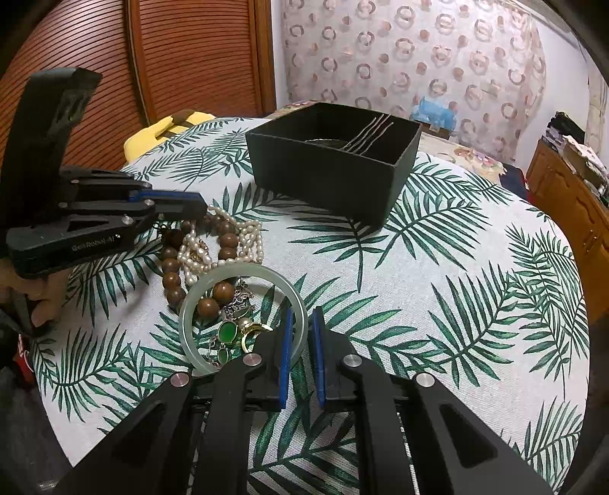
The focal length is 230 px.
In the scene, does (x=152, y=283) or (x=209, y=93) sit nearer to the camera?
(x=152, y=283)

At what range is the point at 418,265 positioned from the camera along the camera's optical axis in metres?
0.151

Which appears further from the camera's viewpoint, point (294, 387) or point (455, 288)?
point (455, 288)

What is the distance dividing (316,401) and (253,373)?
0.047 metres

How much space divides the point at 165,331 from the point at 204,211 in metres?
0.093

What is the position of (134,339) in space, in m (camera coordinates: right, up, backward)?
(-0.112, -0.055, -0.120)

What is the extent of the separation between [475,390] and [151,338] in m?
0.200

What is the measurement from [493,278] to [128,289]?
28.5 centimetres

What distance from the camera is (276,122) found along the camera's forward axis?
0.198m

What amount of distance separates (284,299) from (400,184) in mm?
130

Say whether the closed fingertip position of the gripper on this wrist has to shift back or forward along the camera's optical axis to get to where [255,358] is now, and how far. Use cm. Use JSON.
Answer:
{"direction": "back", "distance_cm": 5.0}

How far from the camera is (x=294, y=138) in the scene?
0.230m

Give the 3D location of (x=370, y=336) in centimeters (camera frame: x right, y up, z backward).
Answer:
(3.7, -4.4, -12.2)

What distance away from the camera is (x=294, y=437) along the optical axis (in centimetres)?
8.8

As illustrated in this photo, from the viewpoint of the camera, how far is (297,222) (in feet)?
0.596

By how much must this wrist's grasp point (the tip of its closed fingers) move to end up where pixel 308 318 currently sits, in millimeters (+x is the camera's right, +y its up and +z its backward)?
(2, 2, -1)

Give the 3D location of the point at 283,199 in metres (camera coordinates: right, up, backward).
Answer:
(-0.018, 0.051, -0.203)

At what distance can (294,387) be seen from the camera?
106mm

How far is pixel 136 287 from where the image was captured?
0.146m

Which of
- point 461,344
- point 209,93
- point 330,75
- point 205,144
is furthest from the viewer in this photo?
point 330,75

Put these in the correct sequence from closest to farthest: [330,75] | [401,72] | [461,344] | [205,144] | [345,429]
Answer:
[345,429] → [461,344] → [205,144] → [401,72] → [330,75]

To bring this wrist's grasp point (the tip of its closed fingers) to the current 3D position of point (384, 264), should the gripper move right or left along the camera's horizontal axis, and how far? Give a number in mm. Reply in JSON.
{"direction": "right", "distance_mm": 54}

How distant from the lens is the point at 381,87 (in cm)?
150.0

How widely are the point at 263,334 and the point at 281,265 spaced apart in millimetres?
64

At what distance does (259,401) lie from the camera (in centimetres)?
6.5

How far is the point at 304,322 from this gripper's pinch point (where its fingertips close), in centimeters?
0.6
